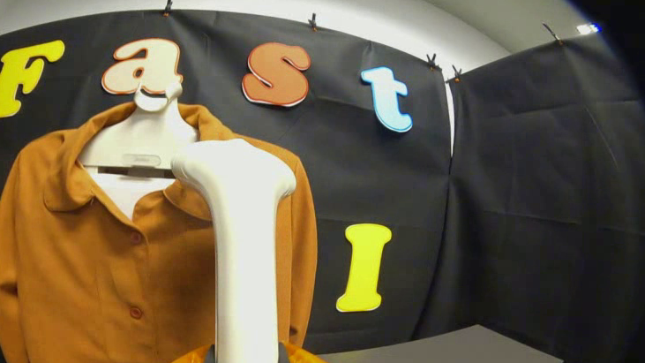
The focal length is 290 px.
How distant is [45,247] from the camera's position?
20.2cm

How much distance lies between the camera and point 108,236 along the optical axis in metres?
0.240

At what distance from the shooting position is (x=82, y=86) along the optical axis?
1.835 ft

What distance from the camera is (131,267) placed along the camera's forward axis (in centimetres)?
24.3

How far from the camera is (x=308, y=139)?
0.822 metres

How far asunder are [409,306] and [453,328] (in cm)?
22.8

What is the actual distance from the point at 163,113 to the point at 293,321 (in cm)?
33.5

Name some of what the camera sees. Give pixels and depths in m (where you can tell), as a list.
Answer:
- white hanger (138, 144)
- orange-brown buttoned shirt (93, 281): 0.222 m
- white garment steamer (242, 281): 0.113 m

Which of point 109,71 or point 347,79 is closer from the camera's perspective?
point 109,71

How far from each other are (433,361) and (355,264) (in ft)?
1.458

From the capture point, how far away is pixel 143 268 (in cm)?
24.9

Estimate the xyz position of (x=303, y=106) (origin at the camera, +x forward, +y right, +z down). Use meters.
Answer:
(0.830, -0.047, -0.255)

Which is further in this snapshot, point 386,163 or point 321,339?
point 386,163

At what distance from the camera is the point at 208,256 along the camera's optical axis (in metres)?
0.281

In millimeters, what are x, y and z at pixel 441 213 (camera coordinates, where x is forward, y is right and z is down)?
(987, 440, 113)

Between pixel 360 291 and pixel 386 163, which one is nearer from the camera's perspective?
pixel 360 291

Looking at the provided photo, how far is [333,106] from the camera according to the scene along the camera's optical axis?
862 millimetres

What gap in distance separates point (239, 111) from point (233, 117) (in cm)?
2.8
